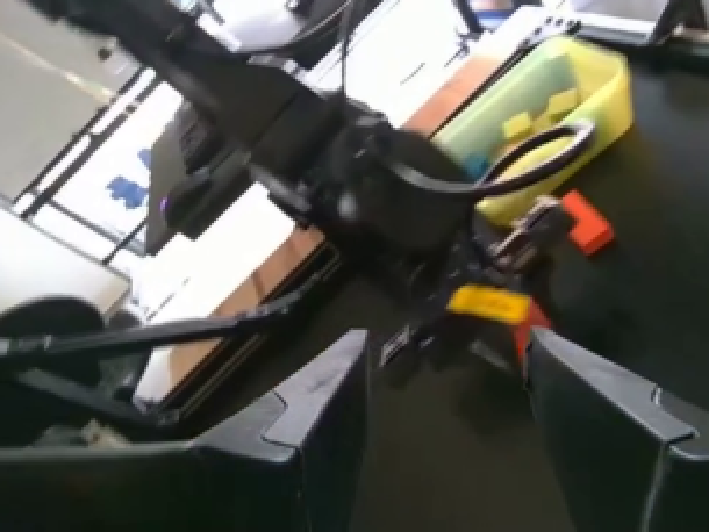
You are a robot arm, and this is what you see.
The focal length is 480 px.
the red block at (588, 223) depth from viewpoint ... 39.7 cm
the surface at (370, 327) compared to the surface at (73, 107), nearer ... The surface at (370, 327)
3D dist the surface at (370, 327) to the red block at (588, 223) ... 25.2 cm
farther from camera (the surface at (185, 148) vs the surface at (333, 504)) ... The surface at (185, 148)
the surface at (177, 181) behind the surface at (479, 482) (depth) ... 60.9 cm
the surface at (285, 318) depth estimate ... 61.1 cm
